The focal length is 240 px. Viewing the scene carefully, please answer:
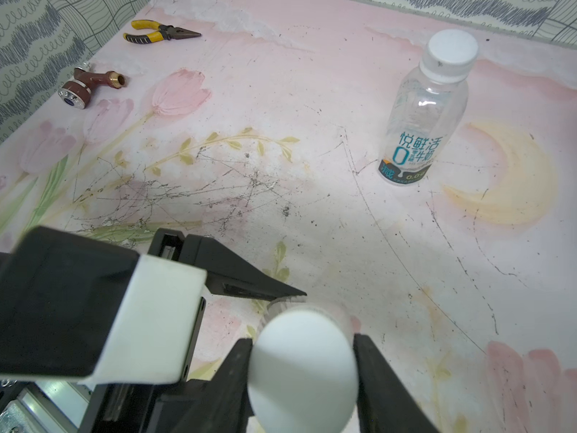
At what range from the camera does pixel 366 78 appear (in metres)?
0.402

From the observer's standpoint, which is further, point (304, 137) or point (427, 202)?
point (304, 137)

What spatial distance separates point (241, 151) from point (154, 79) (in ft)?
0.825

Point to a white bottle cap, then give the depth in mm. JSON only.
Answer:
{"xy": [303, 374], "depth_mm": 87}

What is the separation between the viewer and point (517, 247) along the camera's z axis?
0.908 ft

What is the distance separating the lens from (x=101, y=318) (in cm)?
6.4

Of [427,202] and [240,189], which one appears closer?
[427,202]

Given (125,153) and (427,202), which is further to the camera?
(125,153)

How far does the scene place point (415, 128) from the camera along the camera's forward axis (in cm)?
23.0

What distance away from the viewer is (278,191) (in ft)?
1.144

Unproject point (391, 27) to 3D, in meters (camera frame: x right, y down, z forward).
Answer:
(0.195, -0.331, 0.438)

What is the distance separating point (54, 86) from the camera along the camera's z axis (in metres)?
0.533

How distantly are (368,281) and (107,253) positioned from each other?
10.70 inches

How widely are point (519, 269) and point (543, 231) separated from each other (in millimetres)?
59

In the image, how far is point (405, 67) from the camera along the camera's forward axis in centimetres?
39.9

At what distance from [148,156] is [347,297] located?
1.207 feet

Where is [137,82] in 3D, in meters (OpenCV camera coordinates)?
(-0.288, -0.239, 0.474)

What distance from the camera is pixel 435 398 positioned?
24.1 cm
